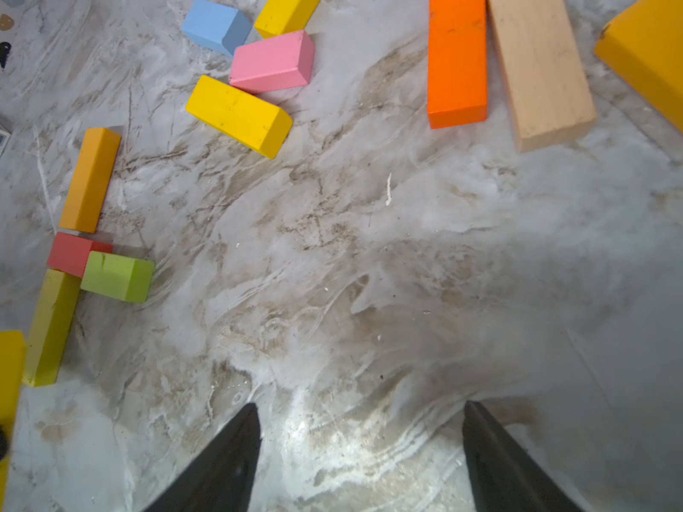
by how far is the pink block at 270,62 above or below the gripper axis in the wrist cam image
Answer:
up 10.9 cm
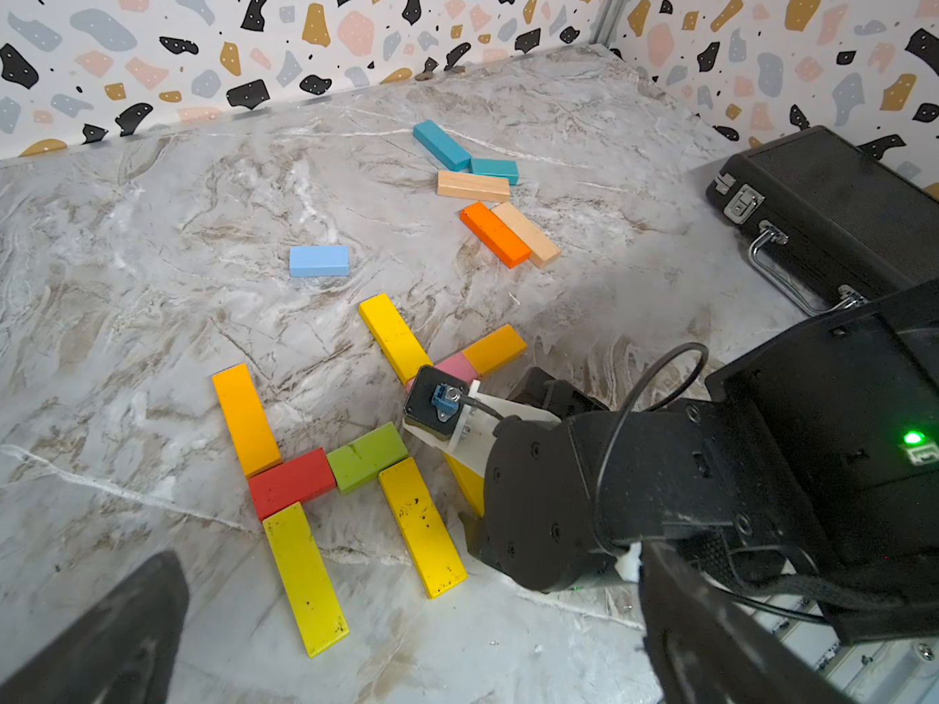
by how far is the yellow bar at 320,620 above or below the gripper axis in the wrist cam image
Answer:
down 21.7 cm
